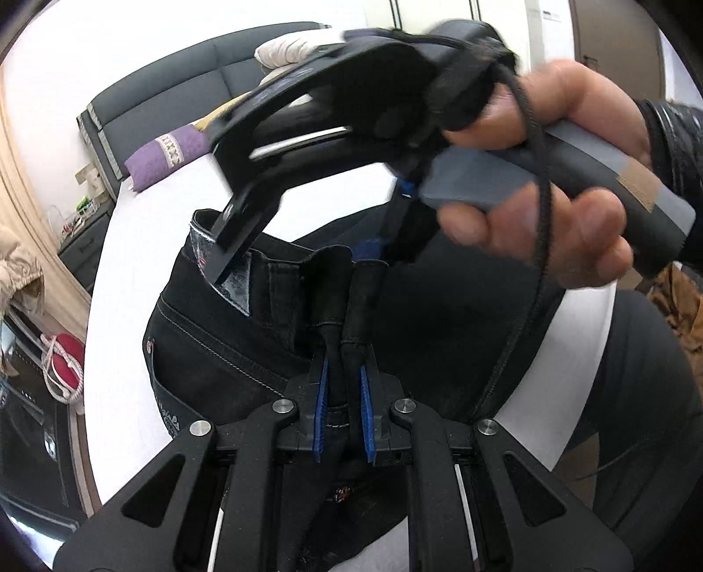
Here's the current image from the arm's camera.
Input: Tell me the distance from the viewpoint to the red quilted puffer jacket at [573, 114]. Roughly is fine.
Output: The camera can't see the red quilted puffer jacket from here.
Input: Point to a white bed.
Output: [132, 247]
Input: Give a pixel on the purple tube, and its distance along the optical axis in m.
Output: I can't see the purple tube here.
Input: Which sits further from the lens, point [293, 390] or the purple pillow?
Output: the purple pillow
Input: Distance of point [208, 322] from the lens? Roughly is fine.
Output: 0.16 m
